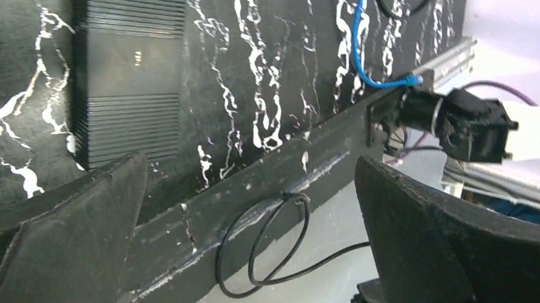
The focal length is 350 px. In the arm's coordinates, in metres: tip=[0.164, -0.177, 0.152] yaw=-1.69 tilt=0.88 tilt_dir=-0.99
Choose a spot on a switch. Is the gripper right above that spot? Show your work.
Switch: at (129, 54)
Spot straight below the gripper: (127, 98)
Gap right in the picture ≈ 0.005 m
Gap up in the picture ≈ 0.029 m
Picture right, in the arm's axes = (cos(yaw), sin(yaw)) = (cos(-1.69), sin(-1.69)) = (-0.119, -0.993)
Picture up, in the arm's axes = (-sin(yaw), cos(yaw)) = (0.993, -0.119)
Move = gap right × picture right + gap up × picture up = 0.005 × (-0.119, -0.993) + 0.029 × (0.993, -0.119) = (0.028, -0.008) m
New position = tip + move = (0.164, -0.177) + (0.028, -0.008) = (0.192, -0.185) m
Distance to move = √(0.028² + (-0.008)²) = 0.029 m
Lined up (within 0.02 m)? 0.029 ≥ 0.02, so no
